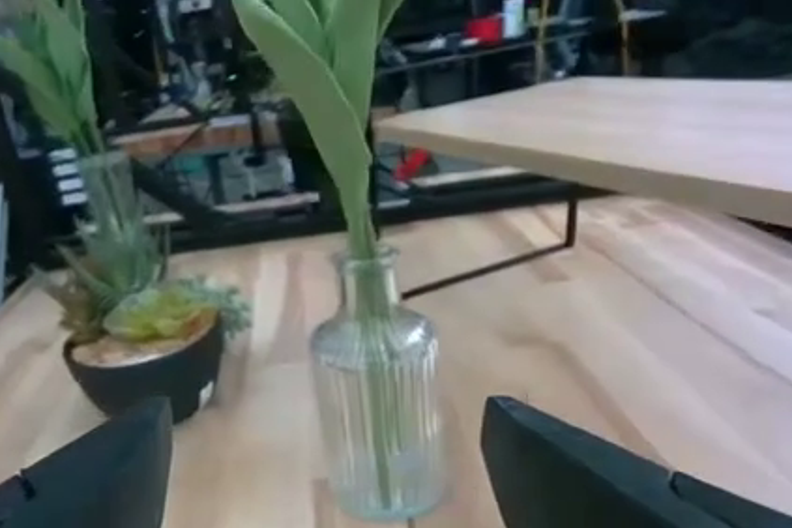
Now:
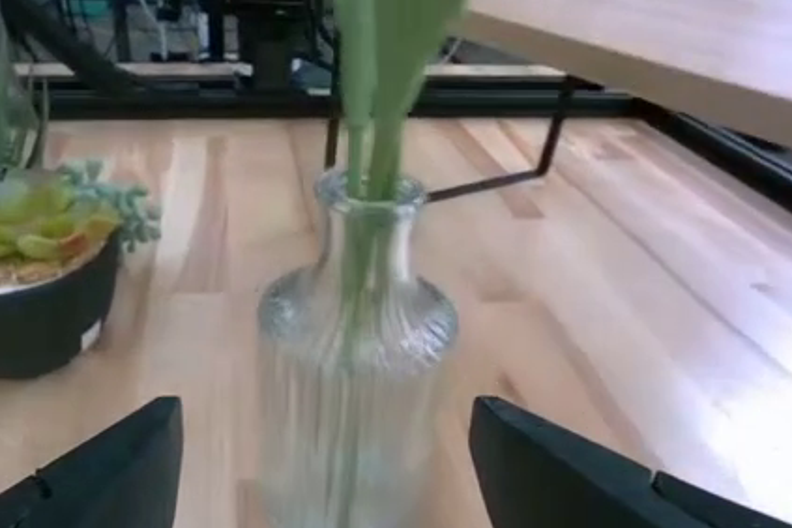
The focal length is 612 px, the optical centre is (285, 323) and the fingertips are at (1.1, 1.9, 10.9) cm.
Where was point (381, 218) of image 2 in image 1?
[372, 270]
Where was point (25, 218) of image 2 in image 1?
[159, 310]
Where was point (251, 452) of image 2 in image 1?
[324, 463]
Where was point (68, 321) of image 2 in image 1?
[190, 379]
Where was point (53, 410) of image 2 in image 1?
[183, 451]
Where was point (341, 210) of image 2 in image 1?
[348, 268]
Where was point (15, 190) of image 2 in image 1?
[152, 294]
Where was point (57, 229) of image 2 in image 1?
[180, 314]
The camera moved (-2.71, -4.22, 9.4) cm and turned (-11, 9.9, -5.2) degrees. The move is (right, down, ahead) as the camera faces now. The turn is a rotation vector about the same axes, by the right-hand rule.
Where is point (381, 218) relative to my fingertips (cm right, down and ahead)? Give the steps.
In image 1: (372, 270)
Lens distortion: small
Without the rotation = (372, 270) rotated by (11, -9.9, 5.2) degrees = (277, 153)
Shift in x = 277 - 381 = -104 px
Pixels from centre = 277 - 285 = -8 px
Depth = (focal length * move right - pixels from centre * move ahead) / shift = (612 * (-2.71) - (-8) * 9.4) / (-104) = (-1658.52 - (-75.2)) / (-104) = -1583.32 / (-104) = 15.2 cm
Right of the camera = (x - centre x) * depth / focal length = (381 - 285) * 15.2 / 612 = 2.4 cm
Down from the camera = (y - centre y) * depth / focal length = (218 - 323) * 15.2 / 612 = -2.6 cm
From the fingertips = (right, down, depth) - fingertips = (2.4, -2.6, 15.2) - (1.1, 1.9, 10.9) = (1.3, -4.5, 4.3) cm
Would closing now pinch that exact spot? no
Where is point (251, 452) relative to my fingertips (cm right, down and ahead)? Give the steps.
In image 1: (324, 463)
Lens distortion: small
Without the rotation = (324, 463) rotated by (11, -9.9, 5.2) degrees = (211, 342)
Shift in y = 342 - 452 = -110 px
Pixels from centre = 342 - 323 = 19 px
Depth = (focal length * move down - pixels from centre * move ahead) / shift = (612 * (-4.22) - 19 * 9.4) / (-110) = (-2582.64 - 178.6) / (-110) = -2761.24 / (-110) = 25.1 cm
Right of the camera = (x - centre x) * depth / focal length = (251 - 285) * 25.1 / 612 = -1.4 cm
Down from the camera = (y - centre y) * depth / focal length = (452 - 323) * 25.1 / 612 = 5.3 cm
From the fingertips = (right, down, depth) - fingertips = (-1.4, 5.3, 25.1) - (1.1, 1.9, 10.9) = (-2.5, 3.4, 14.2) cm
Would closing now pinch that exact spot? no
